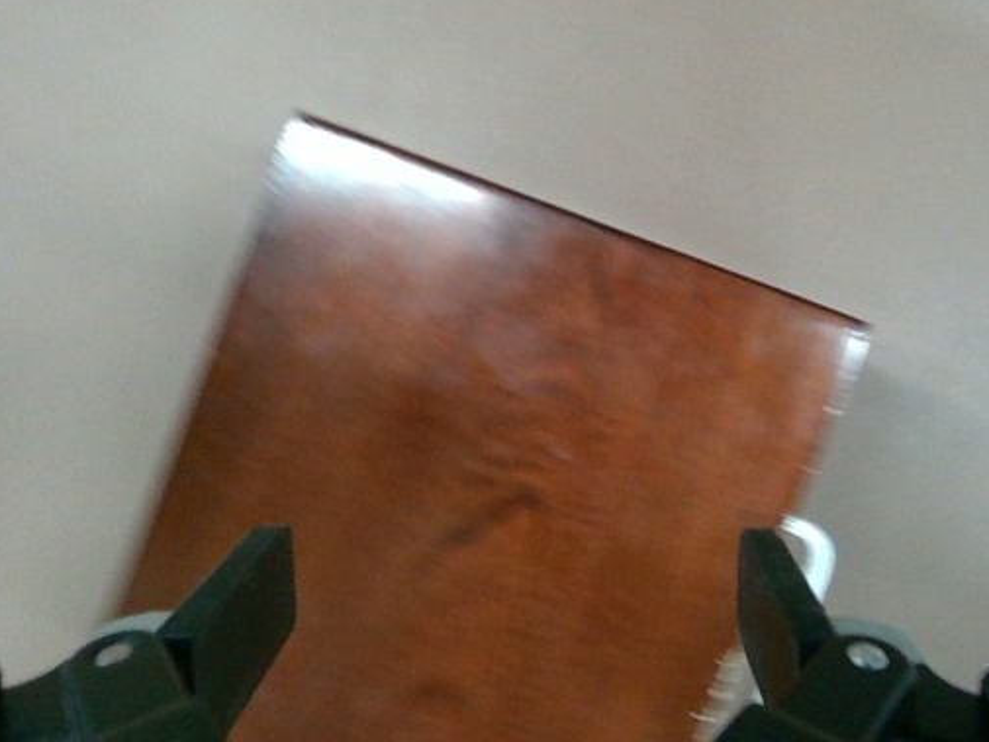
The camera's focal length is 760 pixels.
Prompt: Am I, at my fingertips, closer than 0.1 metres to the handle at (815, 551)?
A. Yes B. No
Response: B. No

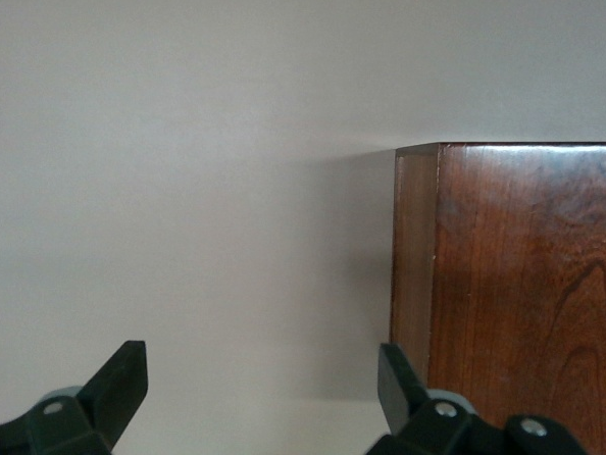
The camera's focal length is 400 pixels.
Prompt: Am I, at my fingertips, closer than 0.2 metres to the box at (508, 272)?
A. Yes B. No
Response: B. No

